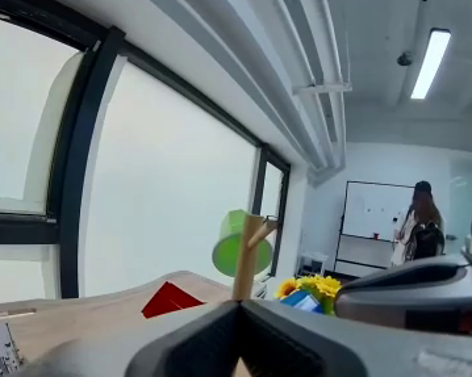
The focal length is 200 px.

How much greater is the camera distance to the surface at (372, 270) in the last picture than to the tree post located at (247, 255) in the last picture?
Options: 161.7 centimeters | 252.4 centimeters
252.4 centimeters
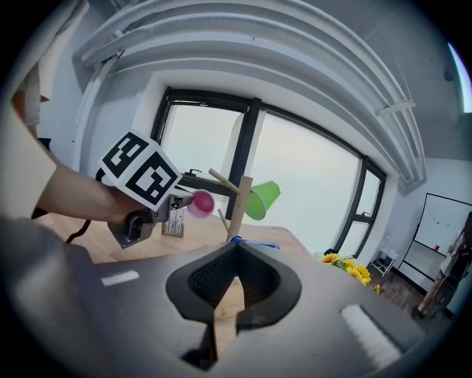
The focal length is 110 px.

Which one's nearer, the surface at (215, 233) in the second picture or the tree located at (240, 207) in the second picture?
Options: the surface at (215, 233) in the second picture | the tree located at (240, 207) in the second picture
the tree located at (240, 207) in the second picture
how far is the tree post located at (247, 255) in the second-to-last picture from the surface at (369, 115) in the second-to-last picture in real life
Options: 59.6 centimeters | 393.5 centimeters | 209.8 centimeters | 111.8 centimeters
393.5 centimeters
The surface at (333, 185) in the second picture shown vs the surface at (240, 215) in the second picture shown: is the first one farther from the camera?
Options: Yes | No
Yes
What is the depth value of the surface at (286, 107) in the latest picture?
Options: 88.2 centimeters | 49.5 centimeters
88.2 centimeters
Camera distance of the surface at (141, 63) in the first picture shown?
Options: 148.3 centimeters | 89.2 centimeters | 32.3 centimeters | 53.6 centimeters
89.2 centimeters
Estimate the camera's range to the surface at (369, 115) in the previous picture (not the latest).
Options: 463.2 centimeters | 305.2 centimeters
305.2 centimeters
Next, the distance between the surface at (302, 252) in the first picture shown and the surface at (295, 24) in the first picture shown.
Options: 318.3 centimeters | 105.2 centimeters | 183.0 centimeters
318.3 centimeters
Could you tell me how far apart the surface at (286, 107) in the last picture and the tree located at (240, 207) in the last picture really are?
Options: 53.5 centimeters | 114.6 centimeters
114.6 centimeters
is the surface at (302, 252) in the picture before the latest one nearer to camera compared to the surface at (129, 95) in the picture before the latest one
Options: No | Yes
No
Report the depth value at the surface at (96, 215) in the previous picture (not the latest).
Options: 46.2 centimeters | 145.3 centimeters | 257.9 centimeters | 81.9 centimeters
81.9 centimeters
